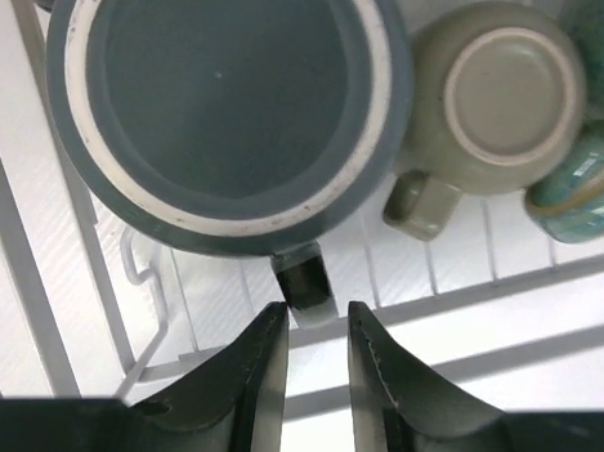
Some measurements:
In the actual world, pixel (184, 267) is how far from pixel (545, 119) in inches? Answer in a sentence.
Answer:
The Euclidean distance from pixel (184, 267) to pixel (545, 119) measures 6.8 in.
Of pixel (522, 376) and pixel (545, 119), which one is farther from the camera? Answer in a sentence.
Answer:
Measured from the camera, the farther of pixel (545, 119) and pixel (522, 376) is pixel (522, 376).
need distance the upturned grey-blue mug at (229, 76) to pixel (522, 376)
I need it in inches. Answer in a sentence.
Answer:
Going straight from the upturned grey-blue mug at (229, 76) to pixel (522, 376) covers 9.1 in.
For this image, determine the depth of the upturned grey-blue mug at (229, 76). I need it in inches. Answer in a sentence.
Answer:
Looking through the camera, the upturned grey-blue mug at (229, 76) is about 4.5 in away.
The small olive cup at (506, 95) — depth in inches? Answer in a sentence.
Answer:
From the lens, the small olive cup at (506, 95) is about 5.8 in away.
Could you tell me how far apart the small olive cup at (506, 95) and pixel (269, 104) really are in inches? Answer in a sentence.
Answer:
The distance separating the small olive cup at (506, 95) and pixel (269, 104) is roughly 2.9 in.
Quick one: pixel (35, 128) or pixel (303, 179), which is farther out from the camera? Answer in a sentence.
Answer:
Between pixel (303, 179) and pixel (35, 128), the more distant from the lens is pixel (35, 128).
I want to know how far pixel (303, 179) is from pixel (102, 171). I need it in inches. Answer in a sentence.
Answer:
A string stretched from pixel (303, 179) to pixel (102, 171) would measure 1.8 in.
